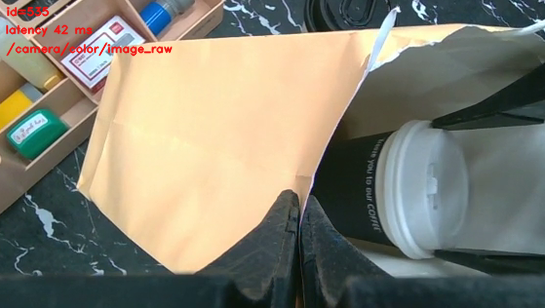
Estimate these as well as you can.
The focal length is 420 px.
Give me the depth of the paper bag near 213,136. Close to 17.6 cm.
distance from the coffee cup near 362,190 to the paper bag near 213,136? They're about 11.6 cm apart.
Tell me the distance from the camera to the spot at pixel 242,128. Its depth is about 16.3 cm.
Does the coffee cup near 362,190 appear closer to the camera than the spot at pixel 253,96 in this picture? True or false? False.
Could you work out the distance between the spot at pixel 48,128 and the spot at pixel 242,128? Close to 27.2 cm.
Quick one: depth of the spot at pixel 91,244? Somewhere near 41.3 cm.
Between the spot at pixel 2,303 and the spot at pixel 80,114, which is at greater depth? Farther: the spot at pixel 80,114
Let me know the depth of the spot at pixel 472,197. About 28.4 cm.
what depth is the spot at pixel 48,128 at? Its depth is about 36.9 cm.
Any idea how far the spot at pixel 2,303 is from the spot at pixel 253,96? Roughly 13.2 cm.
